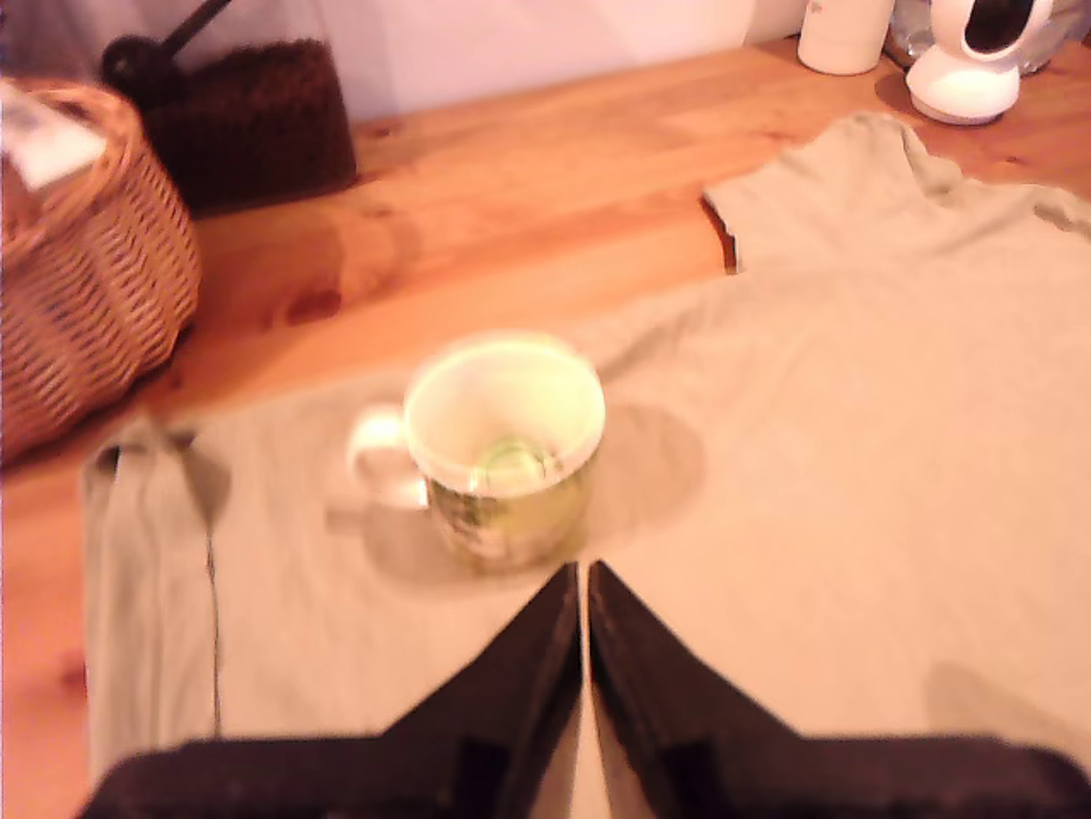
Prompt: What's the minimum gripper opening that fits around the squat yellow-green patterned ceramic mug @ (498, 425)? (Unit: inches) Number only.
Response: 3

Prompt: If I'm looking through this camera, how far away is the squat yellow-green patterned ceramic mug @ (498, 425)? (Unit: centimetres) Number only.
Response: 36

